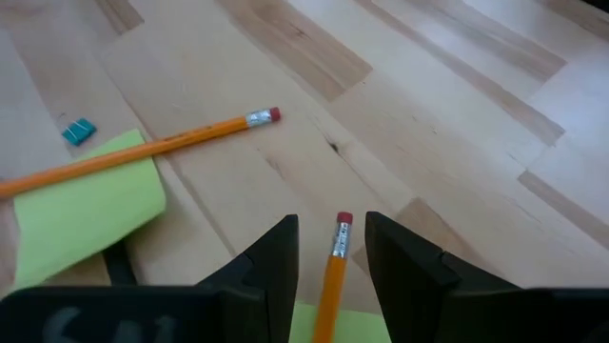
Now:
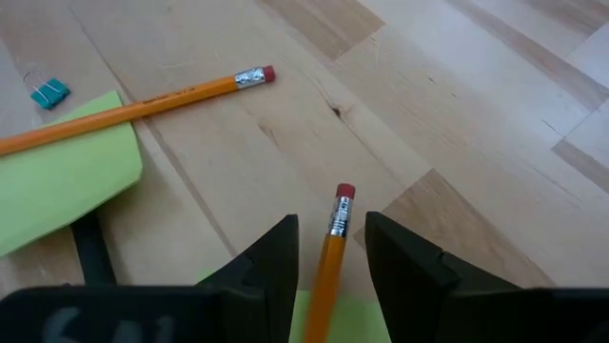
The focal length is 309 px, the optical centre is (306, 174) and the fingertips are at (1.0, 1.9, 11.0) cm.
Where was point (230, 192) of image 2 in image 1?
[243, 220]
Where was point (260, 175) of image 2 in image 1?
[269, 205]
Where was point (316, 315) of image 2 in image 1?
[322, 327]
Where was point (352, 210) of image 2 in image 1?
[350, 234]
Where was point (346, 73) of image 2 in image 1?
[342, 113]
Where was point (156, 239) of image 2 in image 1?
[178, 263]
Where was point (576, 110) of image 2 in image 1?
[535, 145]
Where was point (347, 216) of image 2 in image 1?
[347, 240]
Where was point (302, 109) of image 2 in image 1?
[304, 145]
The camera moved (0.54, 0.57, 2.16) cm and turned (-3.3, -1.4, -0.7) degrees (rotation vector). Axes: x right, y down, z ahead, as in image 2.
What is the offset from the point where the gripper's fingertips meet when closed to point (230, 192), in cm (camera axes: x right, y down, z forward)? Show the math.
Same point in image 1: (243, 220)
Lens distortion: small
Without the rotation = (243, 220) rotated by (3.3, 1.4, 0.7) degrees = (251, 201)
Shift in x = 251 - 230 = 21 px
Pixels from centre = 251 - 306 = -55 px
Depth = (focal length * move right - pixels from centre * move ahead) / shift = (309 * 0.54 - (-55) * 2.16) / 21 = (166.86 - (-118.8)) / 21 = 285.66 / 21 = 13.6 cm
Right of the camera = (x - centre x) * depth / focal length = (230 - 306) * 13.6 / 309 = -3.3 cm
Down from the camera = (y - centre y) * depth / focal length = (192 - 174) * 13.6 / 309 = 0.8 cm
From the fingertips = (right, down, depth) - fingertips = (-3.3, 0.8, 13.6) - (1.0, 1.9, 11.0) = (-4.3, -1.1, 2.6) cm
If I closed now, would that point be between the fingertips? no
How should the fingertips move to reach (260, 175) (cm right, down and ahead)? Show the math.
Same point in image 1: (269, 205)
Lens distortion: small
Without the rotation = (269, 205) rotated by (3.3, 1.4, 0.7) degrees = (277, 187)
Shift in x = 277 - 260 = 17 px
Pixels from centre = 277 - 306 = -29 px
Depth = (focal length * move right - pixels from centre * move ahead) / shift = (309 * 0.54 - (-29) * 2.16) / 17 = (166.86 - (-62.64)) / 17 = 229.5 / 17 = 13.5 cm
Right of the camera = (x - centre x) * depth / focal length = (260 - 306) * 13.5 / 309 = -2.0 cm
Down from the camera = (y - centre y) * depth / focal length = (175 - 174) * 13.5 / 309 = 0.0 cm
From the fingertips = (right, down, depth) - fingertips = (-2.0, 0.0, 13.5) - (1.0, 1.9, 11.0) = (-3.0, -1.9, 2.5) cm
If I closed now, would that point be between the fingertips? no
